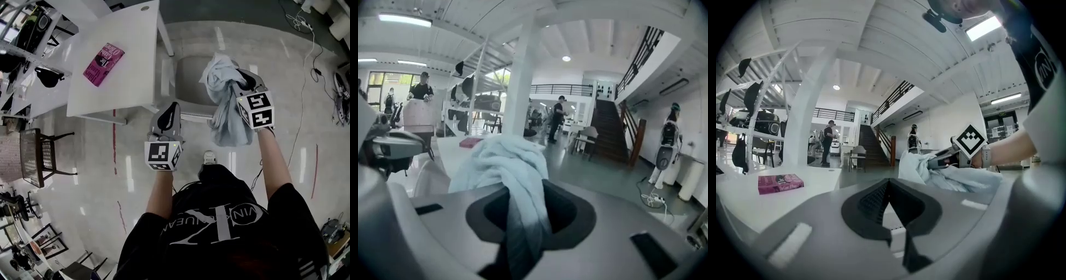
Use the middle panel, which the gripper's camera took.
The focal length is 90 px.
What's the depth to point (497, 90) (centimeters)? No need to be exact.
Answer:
roughly 146 cm
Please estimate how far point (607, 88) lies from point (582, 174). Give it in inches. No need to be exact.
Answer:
roughly 321 in
